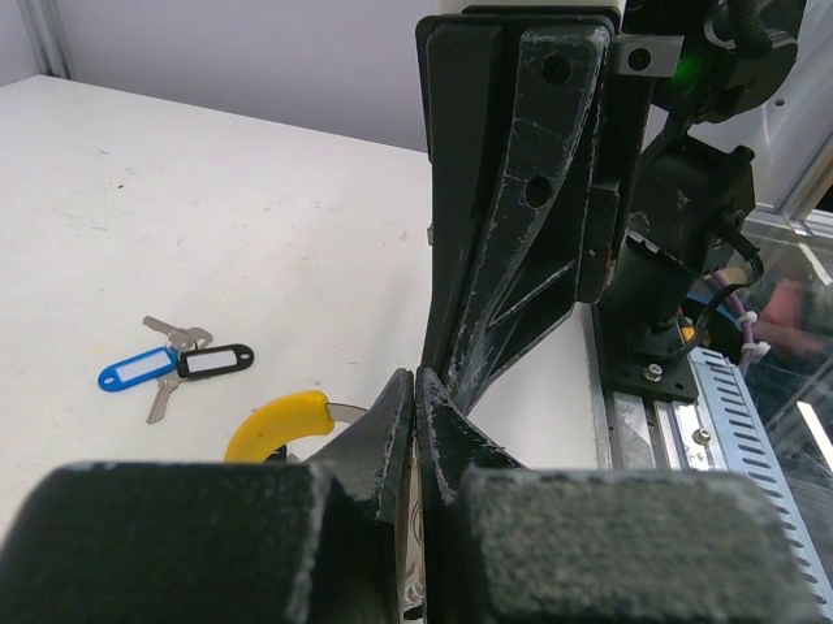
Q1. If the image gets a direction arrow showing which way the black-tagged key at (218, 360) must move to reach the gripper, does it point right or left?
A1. right

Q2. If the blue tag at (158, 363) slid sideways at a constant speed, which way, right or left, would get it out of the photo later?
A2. right

